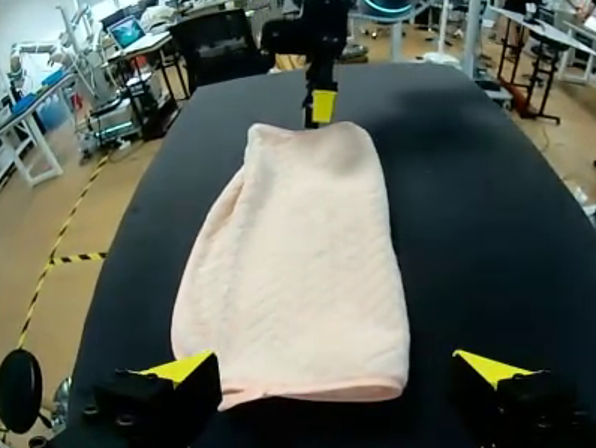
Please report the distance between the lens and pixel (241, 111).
Its depth is about 59.8 centimetres.
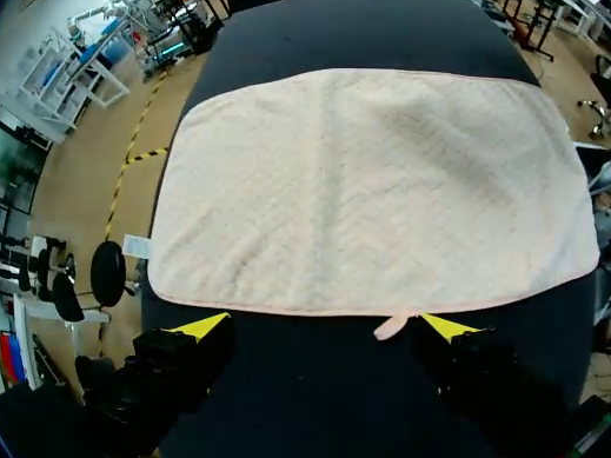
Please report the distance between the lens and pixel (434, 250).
Its depth is about 24.1 centimetres.
